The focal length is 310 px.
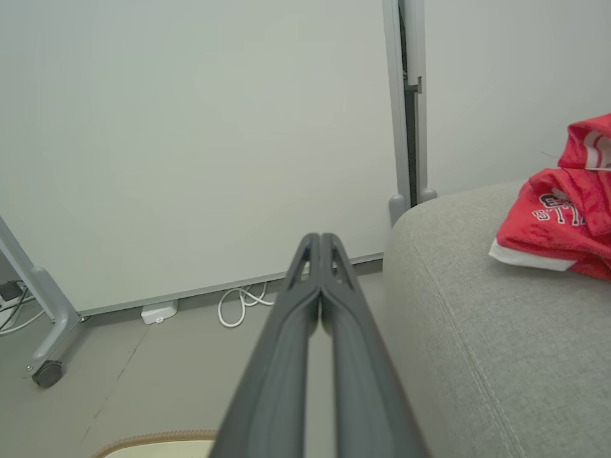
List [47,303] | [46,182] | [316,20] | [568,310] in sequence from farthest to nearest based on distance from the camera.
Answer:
[47,303] > [46,182] > [316,20] > [568,310]

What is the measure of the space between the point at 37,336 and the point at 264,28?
1.124 metres

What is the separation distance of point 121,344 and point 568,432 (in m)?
0.985

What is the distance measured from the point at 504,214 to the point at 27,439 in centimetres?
101.9

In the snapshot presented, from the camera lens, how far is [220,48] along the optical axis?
0.609 meters

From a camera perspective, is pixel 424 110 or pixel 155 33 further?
pixel 424 110

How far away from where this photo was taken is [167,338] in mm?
855

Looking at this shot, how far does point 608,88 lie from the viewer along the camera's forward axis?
0.637 metres

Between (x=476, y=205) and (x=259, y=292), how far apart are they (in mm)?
680

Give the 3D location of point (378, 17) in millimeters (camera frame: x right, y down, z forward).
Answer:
(140, -410, 586)

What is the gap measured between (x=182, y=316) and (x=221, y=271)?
197 mm

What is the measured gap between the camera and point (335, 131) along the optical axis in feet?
2.261

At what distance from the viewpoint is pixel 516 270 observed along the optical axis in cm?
29.2

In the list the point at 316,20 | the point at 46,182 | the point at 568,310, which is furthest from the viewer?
the point at 46,182

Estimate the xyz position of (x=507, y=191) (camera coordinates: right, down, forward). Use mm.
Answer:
(295, -55, 437)

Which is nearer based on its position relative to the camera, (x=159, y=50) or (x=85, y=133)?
(x=159, y=50)

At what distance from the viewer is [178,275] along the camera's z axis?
2.841 feet

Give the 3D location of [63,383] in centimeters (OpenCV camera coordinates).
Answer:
(-61.3, 39.1, 79.6)

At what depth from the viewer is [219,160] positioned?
716mm

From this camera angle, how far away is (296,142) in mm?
700

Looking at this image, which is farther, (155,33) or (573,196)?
(155,33)

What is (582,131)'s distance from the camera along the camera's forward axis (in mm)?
282

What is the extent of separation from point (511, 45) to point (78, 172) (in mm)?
979
